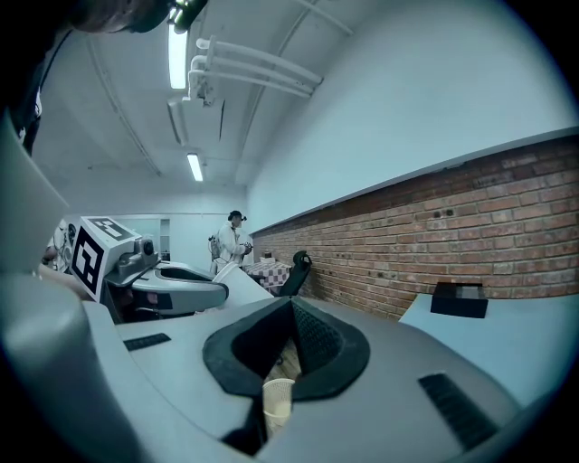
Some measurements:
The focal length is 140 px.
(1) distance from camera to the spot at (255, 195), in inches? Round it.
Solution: Roughly 130 in.
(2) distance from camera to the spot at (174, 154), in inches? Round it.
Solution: Roughly 96 in.
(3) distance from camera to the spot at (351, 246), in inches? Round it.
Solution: Roughly 42 in.
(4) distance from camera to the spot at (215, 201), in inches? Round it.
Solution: Roughly 160 in.
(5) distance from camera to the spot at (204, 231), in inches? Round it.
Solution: Roughly 150 in.
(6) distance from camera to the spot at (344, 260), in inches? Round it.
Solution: Roughly 44 in.
